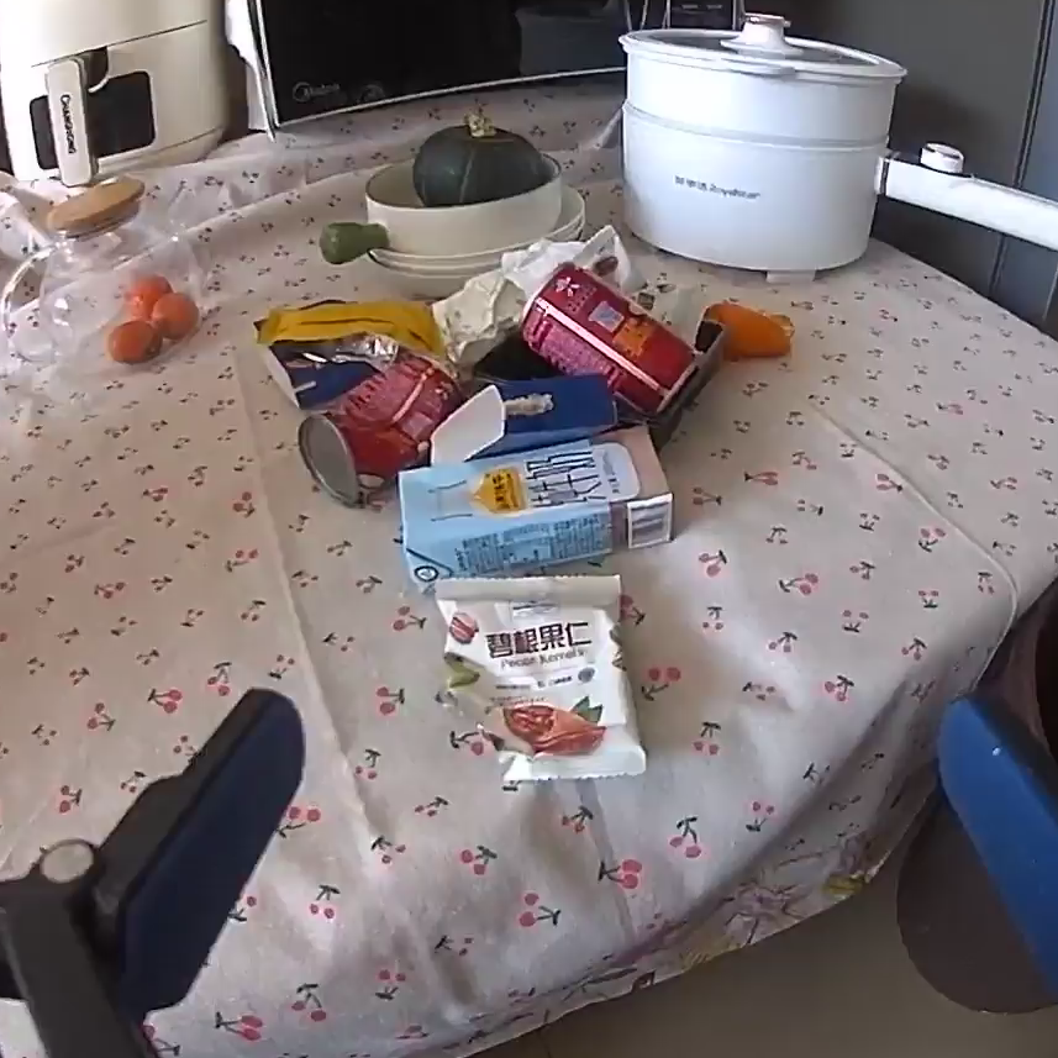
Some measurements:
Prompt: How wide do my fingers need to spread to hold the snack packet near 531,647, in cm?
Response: 7.1 centimetres

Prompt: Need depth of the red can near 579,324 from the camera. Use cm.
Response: 36.8 centimetres

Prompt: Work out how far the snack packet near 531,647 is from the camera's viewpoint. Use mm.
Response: 299 millimetres

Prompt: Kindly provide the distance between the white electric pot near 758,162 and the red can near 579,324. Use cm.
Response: 24.1 centimetres

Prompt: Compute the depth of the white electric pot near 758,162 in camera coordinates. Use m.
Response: 0.509 metres

